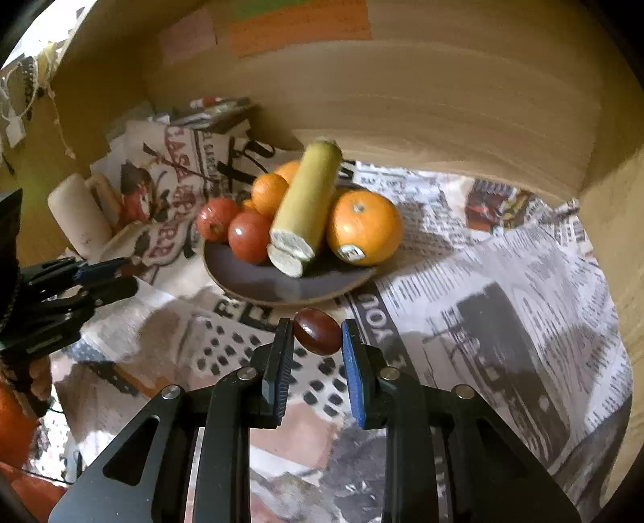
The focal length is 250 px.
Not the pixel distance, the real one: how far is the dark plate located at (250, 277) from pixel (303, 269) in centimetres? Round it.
Measured point to point, the dark plate located at (250, 277) and pixel (303, 269) are 5 centimetres apart.
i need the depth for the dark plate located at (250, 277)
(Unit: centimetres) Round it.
The dark plate located at (250, 277) is at a depth of 22 centimetres.
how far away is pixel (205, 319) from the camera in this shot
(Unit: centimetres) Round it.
From the lens, pixel (205, 319) is about 21 centimetres away.
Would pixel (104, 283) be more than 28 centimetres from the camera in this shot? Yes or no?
No
